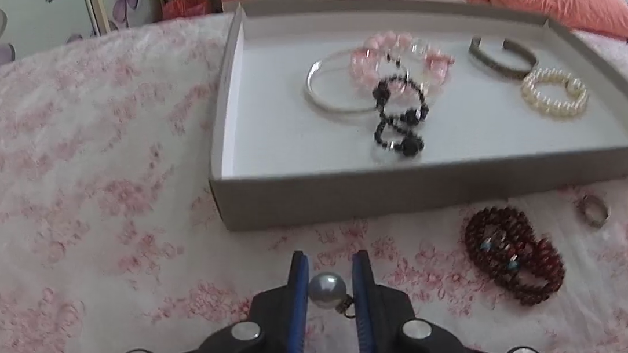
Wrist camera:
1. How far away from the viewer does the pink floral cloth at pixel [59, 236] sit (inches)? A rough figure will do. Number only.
6
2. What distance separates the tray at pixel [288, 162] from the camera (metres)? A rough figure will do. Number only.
0.19
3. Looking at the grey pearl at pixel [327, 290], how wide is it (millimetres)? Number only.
13
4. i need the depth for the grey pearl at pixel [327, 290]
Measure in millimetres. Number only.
114
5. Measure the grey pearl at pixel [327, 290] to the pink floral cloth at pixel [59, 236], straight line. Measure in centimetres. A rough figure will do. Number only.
15
